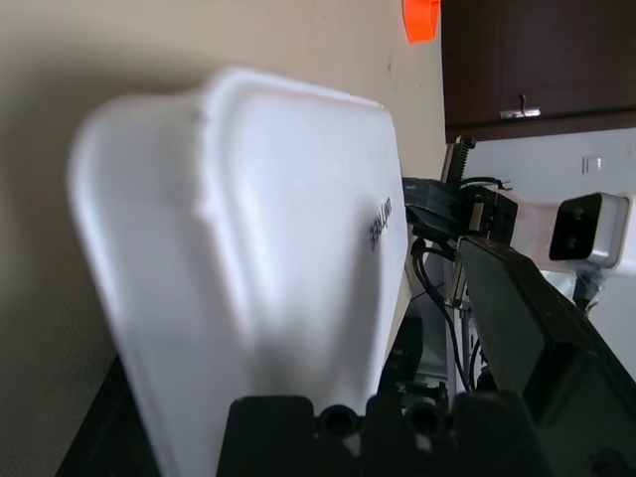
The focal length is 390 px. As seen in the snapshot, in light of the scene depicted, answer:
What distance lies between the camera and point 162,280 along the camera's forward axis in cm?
7.0

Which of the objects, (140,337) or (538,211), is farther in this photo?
(538,211)

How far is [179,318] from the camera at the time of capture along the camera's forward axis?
71mm

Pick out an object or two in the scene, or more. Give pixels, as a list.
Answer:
- case (259, 249)

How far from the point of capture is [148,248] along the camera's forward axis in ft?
0.229

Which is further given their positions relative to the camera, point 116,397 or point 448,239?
point 448,239

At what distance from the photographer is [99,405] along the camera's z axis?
68 mm

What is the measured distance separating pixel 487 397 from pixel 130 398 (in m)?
0.064

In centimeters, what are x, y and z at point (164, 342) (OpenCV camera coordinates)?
(-2.9, 1.9, 7.2)

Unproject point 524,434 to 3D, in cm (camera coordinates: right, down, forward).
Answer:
(3.2, 3.0, 6.0)

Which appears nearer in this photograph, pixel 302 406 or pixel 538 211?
pixel 302 406

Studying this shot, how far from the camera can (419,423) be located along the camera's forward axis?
0.066 meters

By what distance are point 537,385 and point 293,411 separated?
0.166 ft

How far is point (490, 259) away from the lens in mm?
105

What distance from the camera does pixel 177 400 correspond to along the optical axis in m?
0.074

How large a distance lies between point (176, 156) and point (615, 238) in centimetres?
24.5

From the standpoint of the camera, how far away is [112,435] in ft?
0.213
